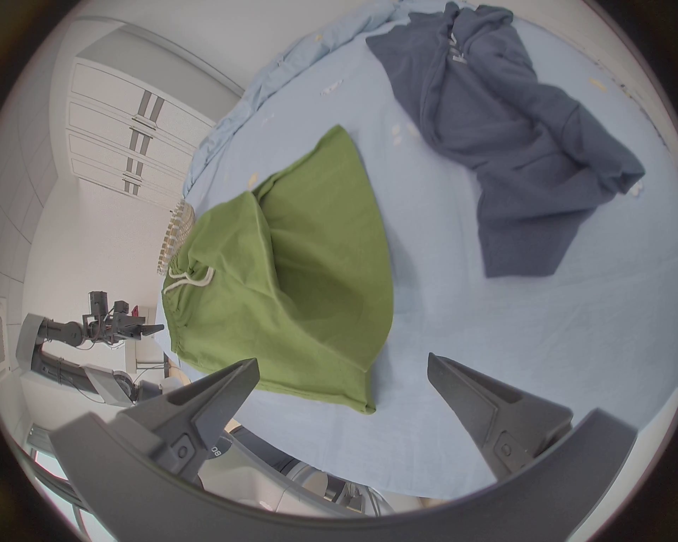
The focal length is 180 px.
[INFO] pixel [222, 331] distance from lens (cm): 23.5
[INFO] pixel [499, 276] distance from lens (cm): 9.2
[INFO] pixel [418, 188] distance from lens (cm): 13.6
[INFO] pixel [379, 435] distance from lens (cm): 11.0
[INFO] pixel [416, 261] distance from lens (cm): 12.7
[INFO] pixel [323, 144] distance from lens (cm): 20.5
